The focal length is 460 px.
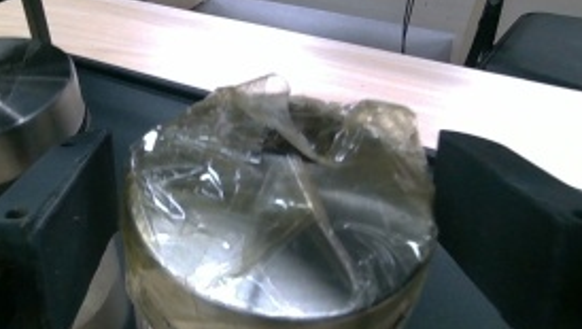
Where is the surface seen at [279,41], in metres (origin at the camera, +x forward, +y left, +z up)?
(0.507, 0.014, 0.136)

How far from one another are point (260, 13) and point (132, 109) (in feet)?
4.900

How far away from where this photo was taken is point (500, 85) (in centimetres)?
45.4

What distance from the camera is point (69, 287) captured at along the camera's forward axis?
0.073 m

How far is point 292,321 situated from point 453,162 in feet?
0.166

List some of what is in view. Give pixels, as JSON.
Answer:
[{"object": "film-topped spice jar", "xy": [277, 215]}]

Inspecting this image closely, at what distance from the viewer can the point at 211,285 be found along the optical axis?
73mm

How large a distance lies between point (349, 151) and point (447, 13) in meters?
1.618

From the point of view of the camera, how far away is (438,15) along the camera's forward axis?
1.571m

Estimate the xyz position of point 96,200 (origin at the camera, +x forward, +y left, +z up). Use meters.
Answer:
(0.085, 0.037, -0.007)

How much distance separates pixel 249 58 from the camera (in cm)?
46.7

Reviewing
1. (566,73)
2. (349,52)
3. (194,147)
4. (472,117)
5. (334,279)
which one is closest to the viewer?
(334,279)

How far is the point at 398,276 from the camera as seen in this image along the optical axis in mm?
78

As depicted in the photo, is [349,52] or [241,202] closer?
[241,202]

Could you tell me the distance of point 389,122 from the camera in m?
0.111

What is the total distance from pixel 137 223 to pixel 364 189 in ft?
0.141

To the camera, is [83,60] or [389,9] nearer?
[83,60]

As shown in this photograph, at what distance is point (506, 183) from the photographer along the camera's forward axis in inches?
3.36
